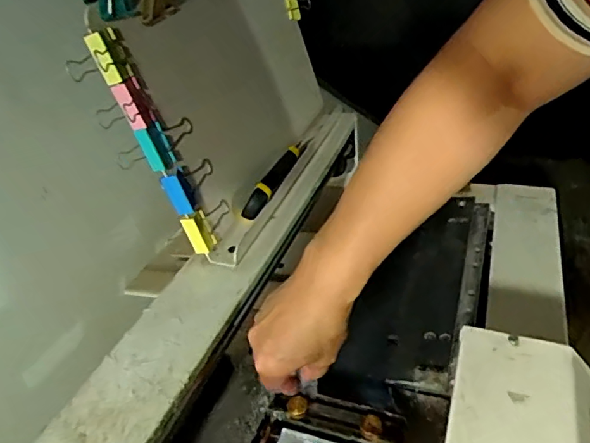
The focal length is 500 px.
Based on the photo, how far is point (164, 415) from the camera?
0.368 meters

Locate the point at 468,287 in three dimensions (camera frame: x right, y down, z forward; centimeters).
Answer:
(19.7, 7.5, 57.3)

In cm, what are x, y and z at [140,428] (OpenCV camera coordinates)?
(-11.0, 14.8, 35.9)

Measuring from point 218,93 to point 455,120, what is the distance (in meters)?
0.375

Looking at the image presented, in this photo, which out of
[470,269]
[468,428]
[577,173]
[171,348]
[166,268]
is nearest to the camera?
[468,428]

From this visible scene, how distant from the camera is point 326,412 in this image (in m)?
0.470

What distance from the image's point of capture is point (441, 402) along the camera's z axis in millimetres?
455

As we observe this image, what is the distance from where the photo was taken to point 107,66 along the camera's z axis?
1.301 ft

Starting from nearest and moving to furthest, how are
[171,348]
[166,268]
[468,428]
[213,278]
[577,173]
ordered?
[468,428] < [171,348] < [213,278] < [166,268] < [577,173]

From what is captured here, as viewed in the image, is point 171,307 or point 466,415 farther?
point 171,307

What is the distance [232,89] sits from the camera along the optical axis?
64.2 cm

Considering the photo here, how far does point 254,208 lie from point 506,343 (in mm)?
282

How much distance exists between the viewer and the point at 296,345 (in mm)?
371

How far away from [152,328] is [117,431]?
96 millimetres

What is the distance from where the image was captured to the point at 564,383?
1.119 feet

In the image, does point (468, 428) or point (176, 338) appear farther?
point (176, 338)

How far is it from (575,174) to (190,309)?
180.8 centimetres

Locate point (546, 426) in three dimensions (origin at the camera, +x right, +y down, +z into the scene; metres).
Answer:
(0.158, 0.129, 0.316)

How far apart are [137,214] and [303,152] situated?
355mm

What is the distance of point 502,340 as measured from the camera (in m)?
0.375

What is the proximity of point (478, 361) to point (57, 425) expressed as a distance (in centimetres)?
30.7

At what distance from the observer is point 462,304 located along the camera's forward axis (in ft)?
1.797
